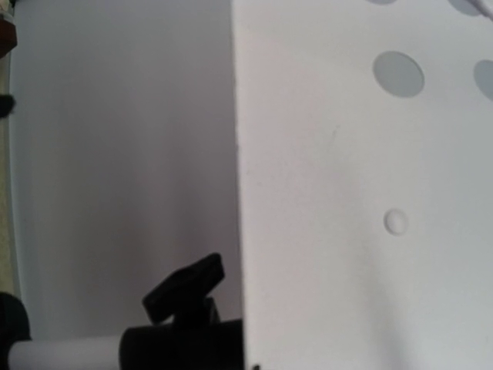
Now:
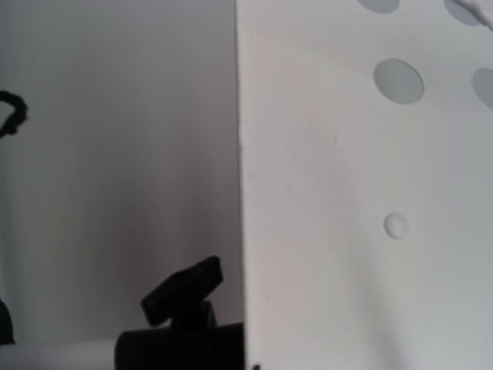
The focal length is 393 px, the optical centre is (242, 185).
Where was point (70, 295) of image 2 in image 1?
[90, 307]
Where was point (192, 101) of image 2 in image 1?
[209, 121]
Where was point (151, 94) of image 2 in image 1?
[169, 114]
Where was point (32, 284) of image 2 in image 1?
[54, 296]
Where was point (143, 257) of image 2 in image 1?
[161, 271]
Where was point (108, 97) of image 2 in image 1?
[128, 116]
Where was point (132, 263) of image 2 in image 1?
[151, 277]
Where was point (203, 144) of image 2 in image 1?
[219, 163]
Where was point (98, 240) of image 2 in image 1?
[118, 254]
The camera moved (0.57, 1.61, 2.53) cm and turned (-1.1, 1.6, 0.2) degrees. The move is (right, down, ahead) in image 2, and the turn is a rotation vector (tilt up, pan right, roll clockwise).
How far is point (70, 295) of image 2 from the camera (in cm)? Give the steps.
Match in image 1: (90, 307)
Lens distortion: too large to triangulate
Estimated depth: about 58.4 cm
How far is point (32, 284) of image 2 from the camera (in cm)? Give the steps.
Match in image 1: (54, 296)
Lens distortion: too large to triangulate
Estimated depth: about 59.1 cm
